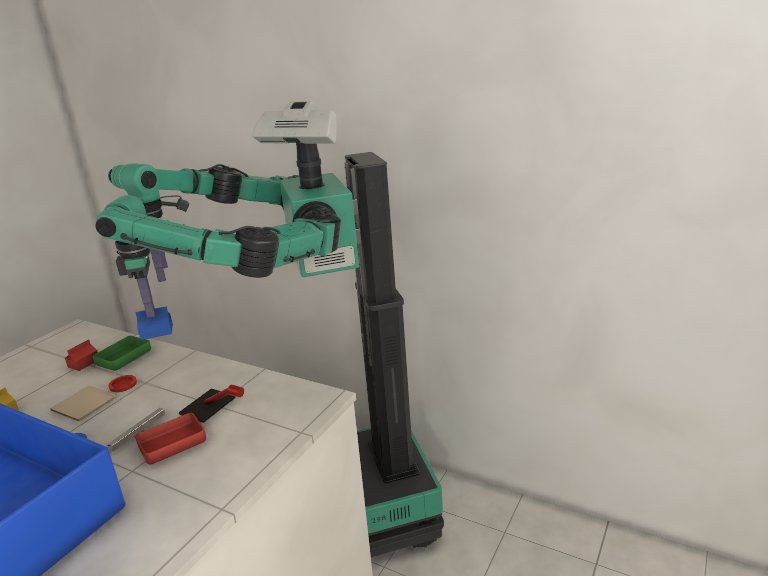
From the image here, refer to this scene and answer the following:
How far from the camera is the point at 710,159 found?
148.5 centimetres

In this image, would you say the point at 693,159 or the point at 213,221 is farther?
the point at 213,221

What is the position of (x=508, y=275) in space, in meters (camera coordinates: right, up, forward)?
(0.388, 0.039, 1.881)

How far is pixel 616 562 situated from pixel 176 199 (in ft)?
6.884

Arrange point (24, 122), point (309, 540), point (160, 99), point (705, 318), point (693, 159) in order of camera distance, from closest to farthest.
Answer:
point (309, 540), point (693, 159), point (705, 318), point (160, 99), point (24, 122)

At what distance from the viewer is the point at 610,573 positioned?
1.870 m

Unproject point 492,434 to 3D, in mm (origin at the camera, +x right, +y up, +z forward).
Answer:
(389, -525, 2162)

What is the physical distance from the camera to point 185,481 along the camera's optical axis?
1.210m

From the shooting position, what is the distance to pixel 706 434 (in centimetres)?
176.8

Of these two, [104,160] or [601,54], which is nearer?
[601,54]

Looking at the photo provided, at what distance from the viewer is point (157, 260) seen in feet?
4.657

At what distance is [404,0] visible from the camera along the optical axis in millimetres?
1703

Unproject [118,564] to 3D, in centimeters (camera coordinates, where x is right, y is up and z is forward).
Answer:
(-45.4, -47.3, 103.2)

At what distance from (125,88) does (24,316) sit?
41.94 inches

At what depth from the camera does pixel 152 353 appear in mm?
1707

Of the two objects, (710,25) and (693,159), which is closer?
(710,25)

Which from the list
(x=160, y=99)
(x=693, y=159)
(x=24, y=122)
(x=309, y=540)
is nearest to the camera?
(x=309, y=540)

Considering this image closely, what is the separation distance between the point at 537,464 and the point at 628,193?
1013mm

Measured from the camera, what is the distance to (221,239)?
120.5cm

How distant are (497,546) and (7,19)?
2674 millimetres

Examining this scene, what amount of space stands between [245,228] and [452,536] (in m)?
1.365

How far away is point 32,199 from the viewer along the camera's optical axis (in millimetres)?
2541

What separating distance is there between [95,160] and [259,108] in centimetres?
100.4
